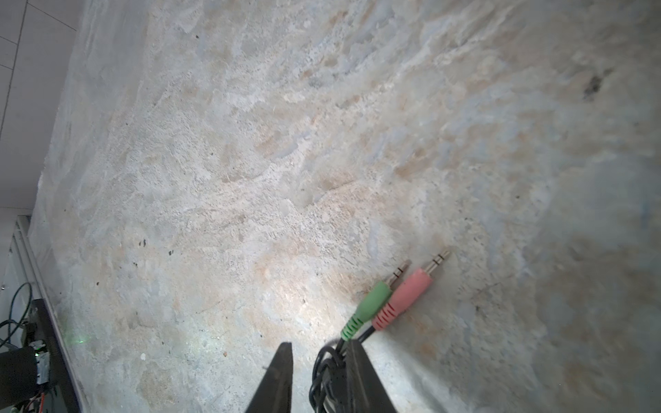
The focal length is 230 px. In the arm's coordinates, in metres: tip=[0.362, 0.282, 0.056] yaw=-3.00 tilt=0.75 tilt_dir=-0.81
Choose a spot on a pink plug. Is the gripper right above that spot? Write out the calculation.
Pink plug: pixel (402, 298)
Where the gripper would land: (348, 328)
Error right in the image ~ 0.030 m
Error up in the image ~ 0.018 m
Image right, in the arm's axes = (cos(yaw), sin(yaw)) = (cos(-3.00), sin(-3.00)) = (-0.990, -0.141)
Image up, in the arm's axes = (-sin(yaw), cos(yaw)) = (0.141, -0.990)
Move = error right * image right + error up * image up = 0.030 * (-0.990, -0.141) + 0.018 * (0.141, -0.990) = (-0.027, -0.022) m
Target = tip + move = (0.362, 0.282) + (-0.027, -0.022) = (0.335, 0.260) m
Distance to move = sqrt((-0.027)**2 + (-0.022)**2) = 0.035 m
Lined up (within 0.02 m)? 0.035 >= 0.02, so no
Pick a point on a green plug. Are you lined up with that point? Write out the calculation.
Green plug: pixel (370, 304)
Where the gripper would land: (348, 328)
Error right in the image ~ 0.014 m
Error up in the image ~ 0.015 m
Image right, in the arm's axes = (cos(yaw), sin(yaw)) = (cos(-3.00), sin(-3.00)) = (-0.990, -0.141)
Image up, in the arm's axes = (-sin(yaw), cos(yaw)) = (0.141, -0.990)
Move = error right * image right + error up * image up = 0.014 * (-0.990, -0.141) + 0.015 * (0.141, -0.990) = (-0.012, -0.017) m
Target = tip + move = (0.362, 0.282) + (-0.012, -0.017) = (0.350, 0.265) m
Distance to move = sqrt((-0.012)**2 + (-0.017)**2) = 0.021 m
Lined up (within 0.02 m)? 0.021 >= 0.02, so no
